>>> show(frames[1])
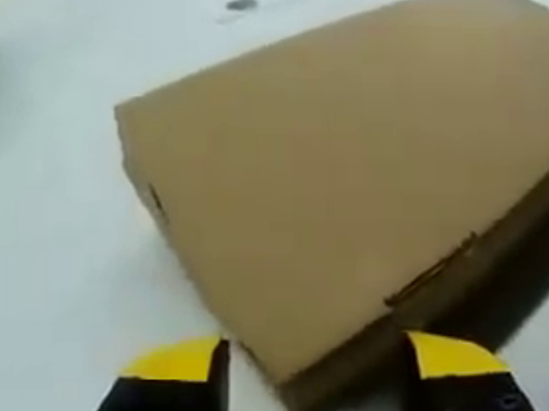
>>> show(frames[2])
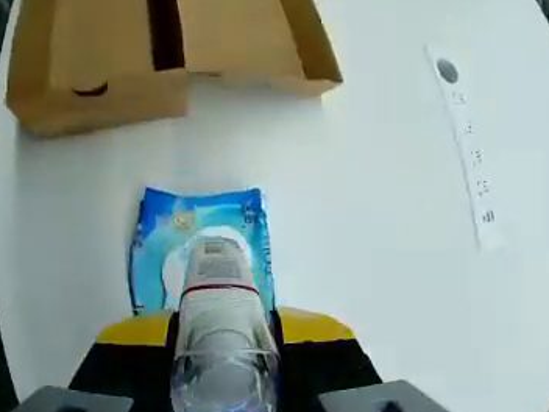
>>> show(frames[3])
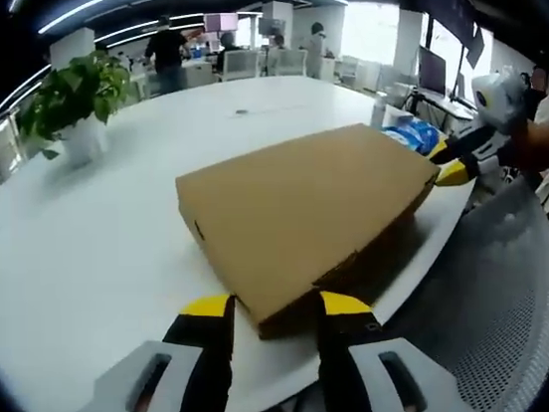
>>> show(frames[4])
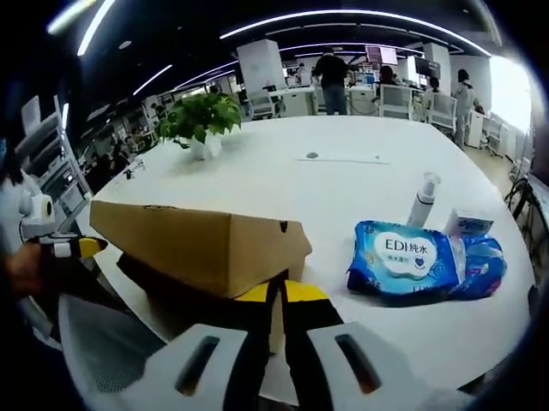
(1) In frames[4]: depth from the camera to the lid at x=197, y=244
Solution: approx. 8.1 cm
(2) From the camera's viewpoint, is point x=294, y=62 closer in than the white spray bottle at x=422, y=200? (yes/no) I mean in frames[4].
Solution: no
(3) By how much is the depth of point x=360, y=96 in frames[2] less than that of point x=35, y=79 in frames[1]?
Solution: 5.4 cm
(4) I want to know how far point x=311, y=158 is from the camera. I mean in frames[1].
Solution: approx. 15.7 cm
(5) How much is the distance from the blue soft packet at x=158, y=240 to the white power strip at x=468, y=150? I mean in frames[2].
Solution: approx. 39.8 cm
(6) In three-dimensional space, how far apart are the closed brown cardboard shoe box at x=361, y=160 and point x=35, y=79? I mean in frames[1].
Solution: approx. 42.4 cm
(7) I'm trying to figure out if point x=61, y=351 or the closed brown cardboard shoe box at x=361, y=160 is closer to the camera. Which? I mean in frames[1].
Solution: the closed brown cardboard shoe box at x=361, y=160
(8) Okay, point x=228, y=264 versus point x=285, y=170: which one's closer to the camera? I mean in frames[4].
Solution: point x=228, y=264
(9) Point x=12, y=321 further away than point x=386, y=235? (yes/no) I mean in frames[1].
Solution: yes
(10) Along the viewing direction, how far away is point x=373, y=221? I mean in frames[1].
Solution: approx. 13.6 cm
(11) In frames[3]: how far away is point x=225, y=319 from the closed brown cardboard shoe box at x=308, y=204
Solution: approx. 10.5 cm
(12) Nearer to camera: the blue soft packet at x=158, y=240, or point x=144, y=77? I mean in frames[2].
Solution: point x=144, y=77
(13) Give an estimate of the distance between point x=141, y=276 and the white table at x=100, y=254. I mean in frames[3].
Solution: approx. 8.9 cm
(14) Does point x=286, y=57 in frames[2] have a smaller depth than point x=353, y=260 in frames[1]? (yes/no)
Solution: no
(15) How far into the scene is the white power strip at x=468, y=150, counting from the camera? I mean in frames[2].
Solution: approx. 38.9 cm
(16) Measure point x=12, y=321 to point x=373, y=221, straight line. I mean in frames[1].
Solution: approx. 23.0 cm
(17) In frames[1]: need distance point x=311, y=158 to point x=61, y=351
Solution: approx. 18.0 cm
